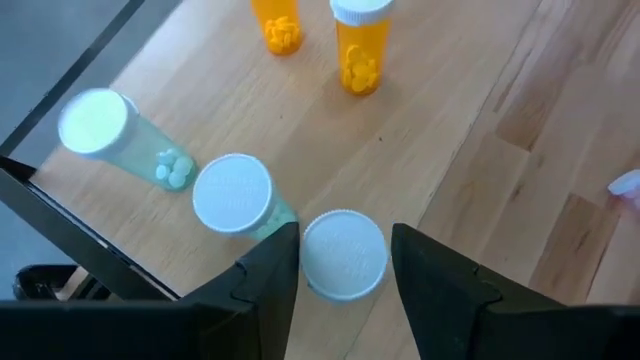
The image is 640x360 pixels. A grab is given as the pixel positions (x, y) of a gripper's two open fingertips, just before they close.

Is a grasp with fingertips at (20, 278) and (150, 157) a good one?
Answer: No

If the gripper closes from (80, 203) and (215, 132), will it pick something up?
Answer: Yes

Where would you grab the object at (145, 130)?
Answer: [[107, 195], [172, 105]]

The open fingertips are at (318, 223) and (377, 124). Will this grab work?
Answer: No

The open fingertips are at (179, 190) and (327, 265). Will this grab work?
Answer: Yes

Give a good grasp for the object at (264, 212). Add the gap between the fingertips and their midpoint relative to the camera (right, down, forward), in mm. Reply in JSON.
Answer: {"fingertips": [[223, 260], [293, 161]], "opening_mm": 49, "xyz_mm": [-26, 11, 133]}

